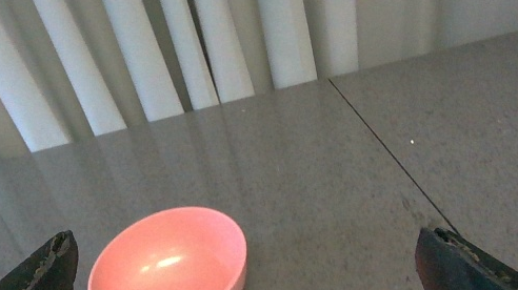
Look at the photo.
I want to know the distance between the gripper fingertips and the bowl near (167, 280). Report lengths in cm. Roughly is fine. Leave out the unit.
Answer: 31
